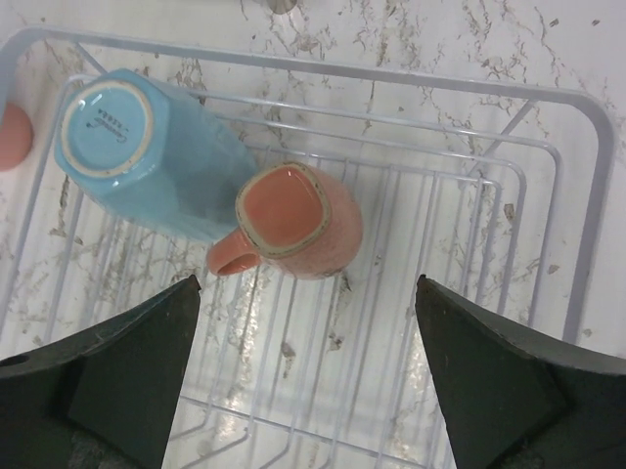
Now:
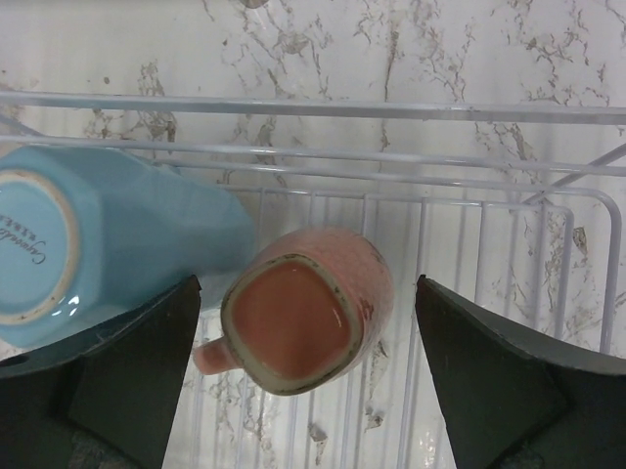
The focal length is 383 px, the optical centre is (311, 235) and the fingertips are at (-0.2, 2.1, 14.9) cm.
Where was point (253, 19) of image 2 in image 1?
[278, 22]
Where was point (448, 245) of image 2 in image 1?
[409, 207]
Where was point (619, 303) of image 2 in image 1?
[534, 265]
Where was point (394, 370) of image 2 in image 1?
[355, 304]
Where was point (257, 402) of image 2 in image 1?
[242, 321]
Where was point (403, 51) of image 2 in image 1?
[389, 58]
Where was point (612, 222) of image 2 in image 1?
[534, 201]
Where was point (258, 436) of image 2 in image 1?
[239, 350]
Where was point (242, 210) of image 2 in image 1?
[251, 156]
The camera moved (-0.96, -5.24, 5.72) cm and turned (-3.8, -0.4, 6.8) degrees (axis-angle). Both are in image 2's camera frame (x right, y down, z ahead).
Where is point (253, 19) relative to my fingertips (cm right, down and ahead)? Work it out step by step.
Match in image 1: (278, 22)
Lens distortion: small
With the camera's turn undone = (278, 22) rotated by (3.8, 0.4, -6.8) degrees = (252, -7)
Parallax in y = -7 - 19 = -26 px
Pixels from centre = -7 - 235 = -242 px
Depth = (focal length * move down - pixels from centre * move ahead) / parallax = (383 * (-5.24) - (-242) * 5.72) / (-26) = (-2006.92 - (-1384.24)) / (-26) = -622.68 / (-26) = 23.9 cm
Right of the camera ~ -3.7 cm
Down from the camera ~ -13.6 cm
Offset = (right, down, depth) - fingertips = (-3.7, -13.6, 23.9) - (-0.2, 2.1, 14.9) = (-3.5, -15.7, 9.0) cm
Would closing now pinch that exact spot? no
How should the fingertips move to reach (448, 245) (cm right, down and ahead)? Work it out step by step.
Match in image 1: (409, 207)
Lens distortion: small
With the camera's turn undone = (409, 207) rotated by (3.8, 0.4, -6.8) degrees = (407, 170)
Parallax in y = 170 - 245 = -75 px
Pixels from centre = 170 - 235 = -65 px
Depth = (focal length * move down - pixels from centre * move ahead) / parallax = (383 * (-5.24) - (-65) * 5.72) / (-75) = (-2006.92 - (-371.8)) / (-75) = -1635.12 / (-75) = 21.8 cm
Right of the camera = (x - centre x) * depth / focal length = (448 - 311) * 21.8 / 383 = 7.8 cm
Down from the camera = (y - centre y) * depth / focal length = (245 - 235) * 21.8 / 383 = 0.6 cm
Offset = (right, down, depth) - fingertips = (7.8, 0.6, 21.8) - (-0.2, 2.1, 14.9) = (8.0, -1.5, 6.9) cm
Would closing now pinch that exact spot? no
